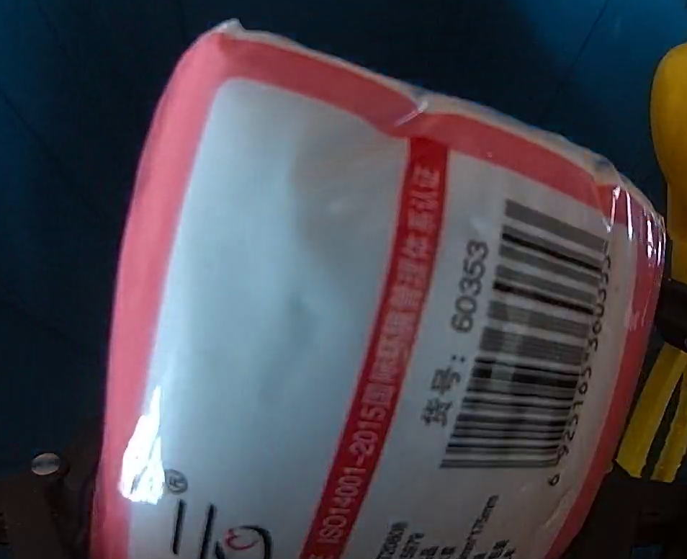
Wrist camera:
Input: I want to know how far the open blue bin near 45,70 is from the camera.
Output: 0.190 m
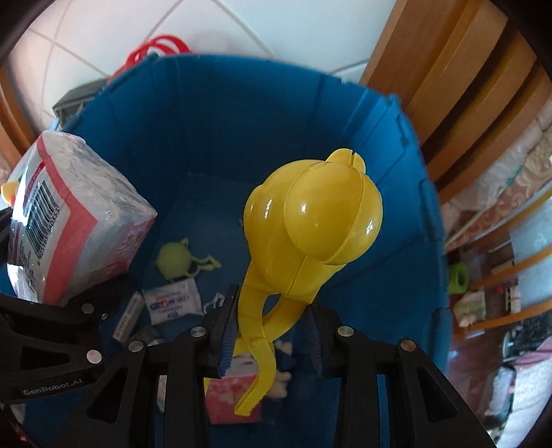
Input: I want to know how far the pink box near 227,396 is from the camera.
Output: 0.232 m
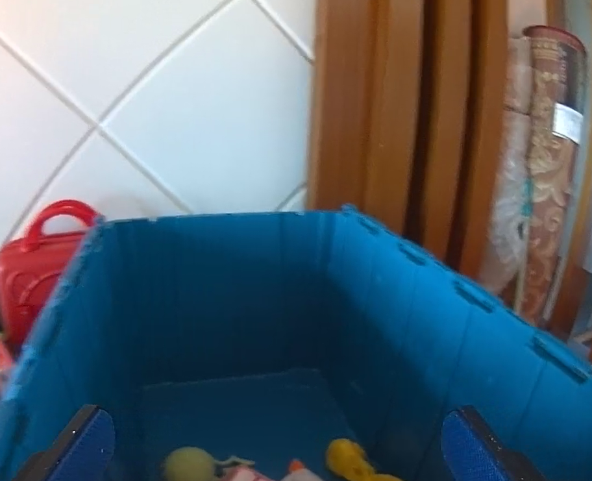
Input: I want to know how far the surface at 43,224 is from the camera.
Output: 0.615 m
